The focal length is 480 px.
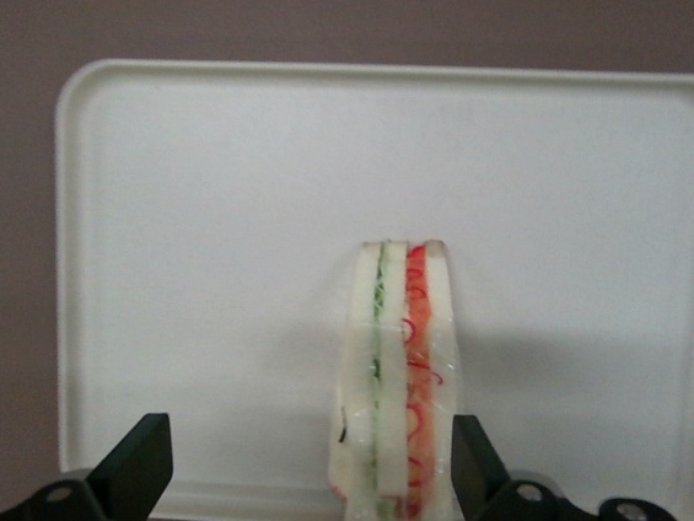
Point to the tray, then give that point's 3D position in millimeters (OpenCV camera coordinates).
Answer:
(200, 214), at (-85, -27, 279)

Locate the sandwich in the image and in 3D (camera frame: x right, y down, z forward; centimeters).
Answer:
[396,386], at (2.1, 5.5, 20.7)

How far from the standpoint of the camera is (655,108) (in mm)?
263

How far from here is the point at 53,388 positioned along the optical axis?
0.950 ft

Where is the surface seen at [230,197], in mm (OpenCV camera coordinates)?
(-68, -37, 277)

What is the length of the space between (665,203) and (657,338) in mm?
77

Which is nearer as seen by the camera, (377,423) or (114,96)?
(377,423)

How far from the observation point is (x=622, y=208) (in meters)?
0.266

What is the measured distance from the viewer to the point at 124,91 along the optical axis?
277 millimetres

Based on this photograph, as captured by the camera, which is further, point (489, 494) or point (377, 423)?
point (377, 423)

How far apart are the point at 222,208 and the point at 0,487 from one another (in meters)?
0.224

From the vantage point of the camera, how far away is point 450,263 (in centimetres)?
27.2

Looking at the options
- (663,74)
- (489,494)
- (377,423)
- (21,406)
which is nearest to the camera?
(489,494)

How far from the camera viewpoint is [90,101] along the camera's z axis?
27.8 centimetres

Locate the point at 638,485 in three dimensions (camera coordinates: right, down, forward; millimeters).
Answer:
(171, 132, 273)

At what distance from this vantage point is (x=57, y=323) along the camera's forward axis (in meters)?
0.288

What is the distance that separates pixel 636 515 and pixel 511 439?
0.195 meters

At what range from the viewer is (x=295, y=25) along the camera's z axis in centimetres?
27.2

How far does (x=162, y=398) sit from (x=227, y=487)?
0.219 ft
